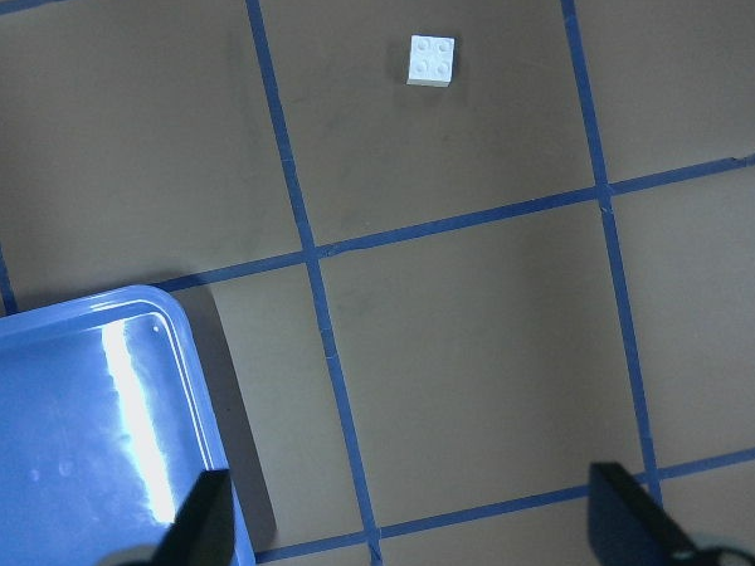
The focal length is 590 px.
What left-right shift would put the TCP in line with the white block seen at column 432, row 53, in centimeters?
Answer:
right by 3.8 centimeters
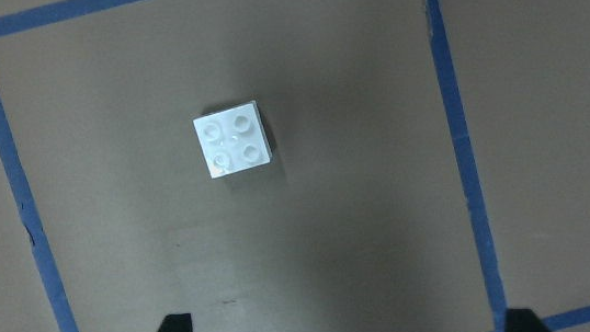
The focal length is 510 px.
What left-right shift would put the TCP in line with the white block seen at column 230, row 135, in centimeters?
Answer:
left by 5.2 centimeters
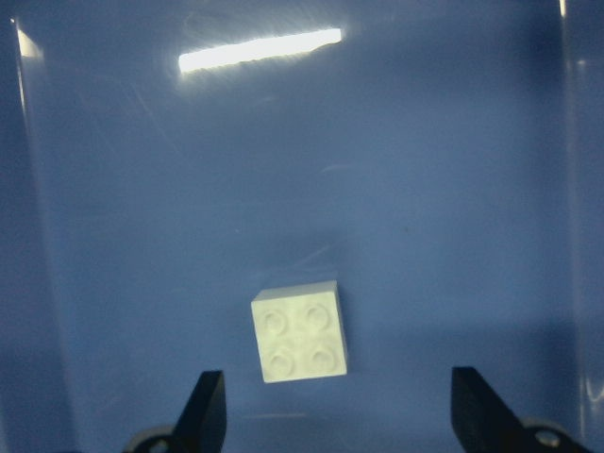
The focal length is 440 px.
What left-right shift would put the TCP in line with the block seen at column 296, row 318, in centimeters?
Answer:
left by 1.4 centimeters
